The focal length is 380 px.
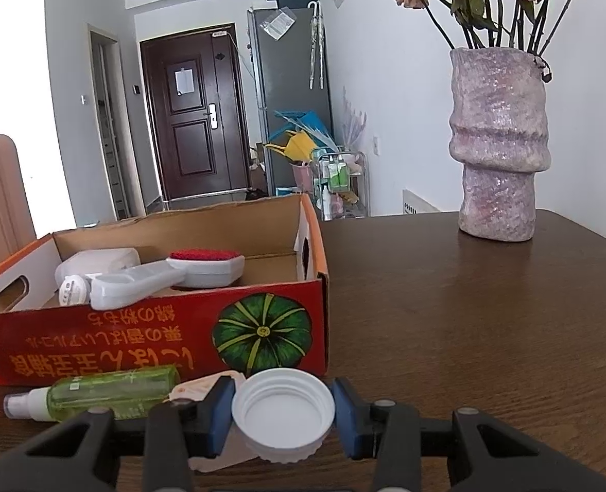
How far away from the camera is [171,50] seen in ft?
13.359

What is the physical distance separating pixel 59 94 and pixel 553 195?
3001 millimetres

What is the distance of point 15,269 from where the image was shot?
13.29 inches

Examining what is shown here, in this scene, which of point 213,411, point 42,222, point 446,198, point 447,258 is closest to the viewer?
point 213,411

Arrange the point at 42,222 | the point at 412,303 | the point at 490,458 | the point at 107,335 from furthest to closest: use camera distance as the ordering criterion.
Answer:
the point at 42,222 → the point at 412,303 → the point at 107,335 → the point at 490,458

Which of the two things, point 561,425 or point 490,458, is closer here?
point 490,458

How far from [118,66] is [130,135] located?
81.2 cm

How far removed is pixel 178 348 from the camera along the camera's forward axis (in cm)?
22.1

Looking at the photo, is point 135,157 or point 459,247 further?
point 135,157

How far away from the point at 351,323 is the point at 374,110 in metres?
1.640

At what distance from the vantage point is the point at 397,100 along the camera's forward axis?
1.406 meters

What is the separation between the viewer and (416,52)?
3.709 ft

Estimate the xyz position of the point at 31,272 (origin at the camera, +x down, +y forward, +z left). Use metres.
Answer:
(0.021, 0.366, 0.316)

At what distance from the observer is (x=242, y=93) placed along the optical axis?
172.28 inches

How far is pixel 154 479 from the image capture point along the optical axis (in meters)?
0.054

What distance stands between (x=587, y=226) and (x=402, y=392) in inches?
20.58

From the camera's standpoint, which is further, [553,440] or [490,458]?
[553,440]

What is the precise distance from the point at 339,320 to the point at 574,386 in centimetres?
19.0

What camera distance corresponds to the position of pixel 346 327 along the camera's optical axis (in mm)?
294

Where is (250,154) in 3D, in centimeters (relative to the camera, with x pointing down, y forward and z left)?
(-113.6, 459.6, 63.0)

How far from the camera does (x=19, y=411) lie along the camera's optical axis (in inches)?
7.26

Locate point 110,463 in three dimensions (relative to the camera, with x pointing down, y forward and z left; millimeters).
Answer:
(48, 69, 44)

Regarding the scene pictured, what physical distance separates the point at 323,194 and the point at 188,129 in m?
3.064
